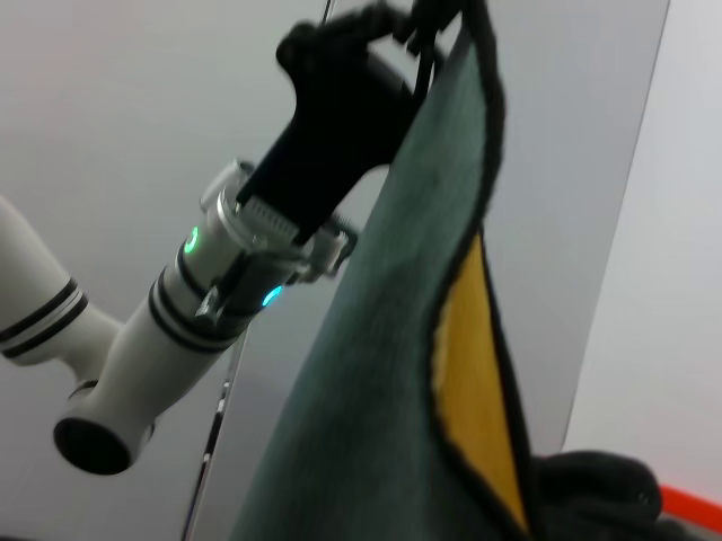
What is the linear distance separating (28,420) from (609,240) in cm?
62.6

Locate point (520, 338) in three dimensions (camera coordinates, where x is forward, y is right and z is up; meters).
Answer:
(0.754, 0.168, -0.073)

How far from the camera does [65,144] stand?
63.7 centimetres

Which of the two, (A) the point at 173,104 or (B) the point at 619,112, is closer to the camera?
(A) the point at 173,104

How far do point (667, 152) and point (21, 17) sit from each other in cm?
64.8

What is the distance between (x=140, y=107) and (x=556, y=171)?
441 millimetres

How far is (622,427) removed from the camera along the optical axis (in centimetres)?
69.0

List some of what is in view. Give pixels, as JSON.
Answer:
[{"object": "towel", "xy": [372, 395]}]

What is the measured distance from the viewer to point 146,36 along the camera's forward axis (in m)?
0.654

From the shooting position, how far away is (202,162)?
0.667 metres

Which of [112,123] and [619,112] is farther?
[619,112]

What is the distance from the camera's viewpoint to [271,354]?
0.685 m

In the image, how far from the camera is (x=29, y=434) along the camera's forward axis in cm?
63.0

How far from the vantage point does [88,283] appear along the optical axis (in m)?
0.643

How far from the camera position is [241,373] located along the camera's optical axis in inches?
26.70

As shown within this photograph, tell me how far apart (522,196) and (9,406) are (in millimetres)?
550

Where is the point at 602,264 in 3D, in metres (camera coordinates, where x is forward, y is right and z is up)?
(0.777, 0.265, 0.009)
